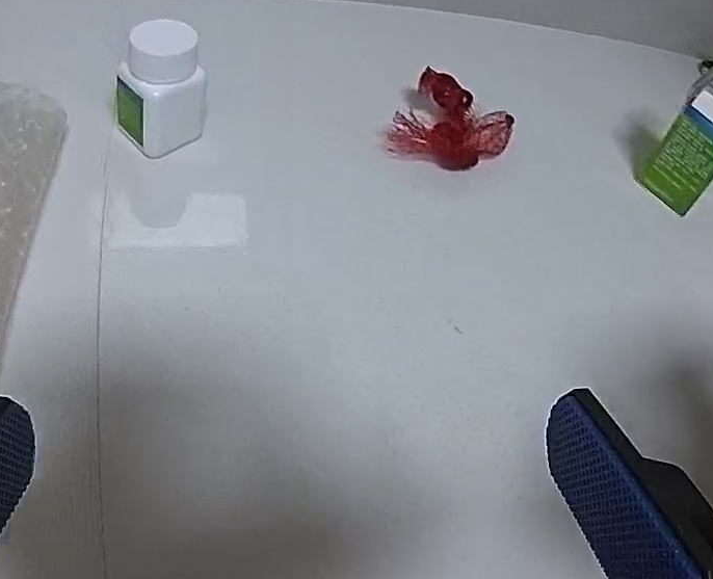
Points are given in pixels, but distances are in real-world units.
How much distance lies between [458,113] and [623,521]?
0.348m

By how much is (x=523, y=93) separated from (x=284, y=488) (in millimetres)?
360

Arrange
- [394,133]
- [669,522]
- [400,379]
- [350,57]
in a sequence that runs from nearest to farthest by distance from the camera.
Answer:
[669,522]
[400,379]
[394,133]
[350,57]

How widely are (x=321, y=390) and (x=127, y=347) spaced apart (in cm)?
8.9

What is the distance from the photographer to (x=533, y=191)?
0.406 meters

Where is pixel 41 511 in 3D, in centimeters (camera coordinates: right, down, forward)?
(-12.1, 9.1, 22.0)

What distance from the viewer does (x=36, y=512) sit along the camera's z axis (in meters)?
0.219

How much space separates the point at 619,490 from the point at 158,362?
0.225 meters

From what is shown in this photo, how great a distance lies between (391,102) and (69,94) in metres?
0.215

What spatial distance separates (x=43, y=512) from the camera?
0.220 metres

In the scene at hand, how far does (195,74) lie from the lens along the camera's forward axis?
320mm

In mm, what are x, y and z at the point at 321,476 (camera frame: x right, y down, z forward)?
(-13, 79, 262)

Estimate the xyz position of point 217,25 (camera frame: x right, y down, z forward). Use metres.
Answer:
(-0.100, -0.193, 0.433)

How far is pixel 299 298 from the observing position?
312 millimetres

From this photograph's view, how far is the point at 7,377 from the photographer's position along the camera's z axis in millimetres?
247

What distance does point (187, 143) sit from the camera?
0.355 metres

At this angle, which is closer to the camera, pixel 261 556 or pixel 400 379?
pixel 261 556

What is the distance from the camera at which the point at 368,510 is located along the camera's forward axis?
0.846ft

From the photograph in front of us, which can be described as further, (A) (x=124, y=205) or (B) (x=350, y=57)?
(B) (x=350, y=57)

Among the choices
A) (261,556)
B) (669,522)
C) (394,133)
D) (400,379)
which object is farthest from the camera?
(394,133)

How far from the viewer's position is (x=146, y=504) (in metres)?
0.235

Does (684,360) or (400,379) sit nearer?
(400,379)

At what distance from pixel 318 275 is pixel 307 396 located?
0.068 m
